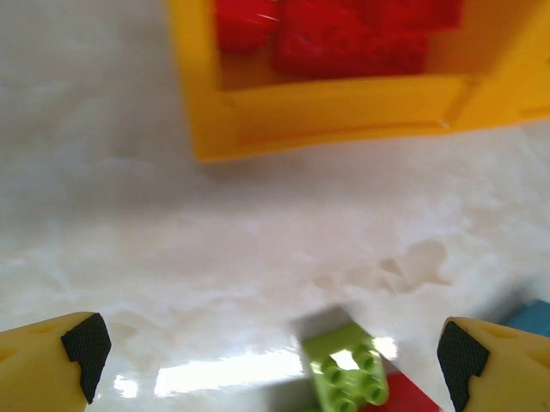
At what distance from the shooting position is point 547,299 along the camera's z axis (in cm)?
20.0

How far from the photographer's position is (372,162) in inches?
6.70

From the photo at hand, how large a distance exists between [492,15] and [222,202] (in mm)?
126

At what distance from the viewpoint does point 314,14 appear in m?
0.13

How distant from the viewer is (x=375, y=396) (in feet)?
0.51

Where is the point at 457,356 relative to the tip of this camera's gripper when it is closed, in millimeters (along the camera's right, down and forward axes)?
(47, 3, -9)

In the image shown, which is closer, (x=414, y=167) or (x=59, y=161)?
(x=59, y=161)

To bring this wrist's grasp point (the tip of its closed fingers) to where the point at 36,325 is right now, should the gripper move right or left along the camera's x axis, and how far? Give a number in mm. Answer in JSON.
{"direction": "left", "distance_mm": 58}

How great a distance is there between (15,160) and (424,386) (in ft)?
0.75

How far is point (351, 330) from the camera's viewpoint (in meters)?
0.16

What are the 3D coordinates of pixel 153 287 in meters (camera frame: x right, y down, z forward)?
(-0.052, 0.035, 0.152)

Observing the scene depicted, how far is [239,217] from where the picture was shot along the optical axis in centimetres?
15.8

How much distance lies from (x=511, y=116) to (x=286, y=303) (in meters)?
0.13

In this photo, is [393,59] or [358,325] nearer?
[393,59]

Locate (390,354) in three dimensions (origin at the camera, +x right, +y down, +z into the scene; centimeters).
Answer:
(6.5, 7.8, 18.0)

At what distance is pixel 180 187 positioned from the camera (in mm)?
151

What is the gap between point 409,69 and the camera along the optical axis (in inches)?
5.78

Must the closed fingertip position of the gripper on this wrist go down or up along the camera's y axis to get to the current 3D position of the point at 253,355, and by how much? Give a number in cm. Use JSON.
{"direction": "down", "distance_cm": 3.7}

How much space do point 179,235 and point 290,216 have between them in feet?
0.17

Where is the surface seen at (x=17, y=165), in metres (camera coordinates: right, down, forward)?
(-0.103, -0.018, 0.137)

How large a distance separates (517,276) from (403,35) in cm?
15.2

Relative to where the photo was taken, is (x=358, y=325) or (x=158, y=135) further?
(x=358, y=325)

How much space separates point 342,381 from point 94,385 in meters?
0.10

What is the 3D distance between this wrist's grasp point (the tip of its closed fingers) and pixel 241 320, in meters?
0.07

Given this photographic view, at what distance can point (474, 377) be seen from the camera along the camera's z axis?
0.08 m
